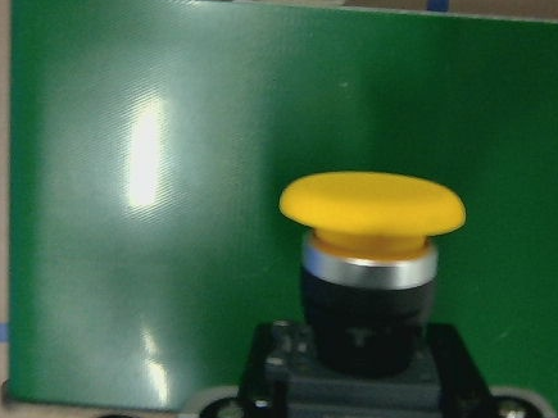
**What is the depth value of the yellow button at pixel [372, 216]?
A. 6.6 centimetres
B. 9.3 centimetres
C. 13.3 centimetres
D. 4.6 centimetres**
C.

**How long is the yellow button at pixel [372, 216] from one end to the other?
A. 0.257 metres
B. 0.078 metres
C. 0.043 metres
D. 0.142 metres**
C.

